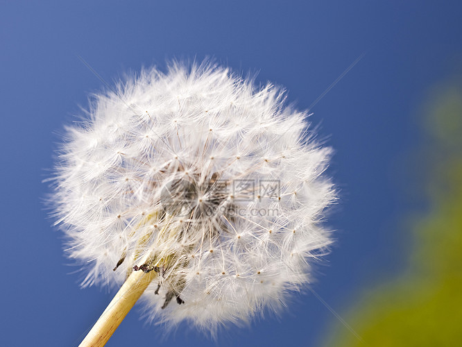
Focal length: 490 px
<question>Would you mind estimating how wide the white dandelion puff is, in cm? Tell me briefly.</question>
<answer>Probably around 4.4 cm.</answer>
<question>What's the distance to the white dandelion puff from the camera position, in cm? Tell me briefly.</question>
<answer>Looks like 7.0 cm.</answer>
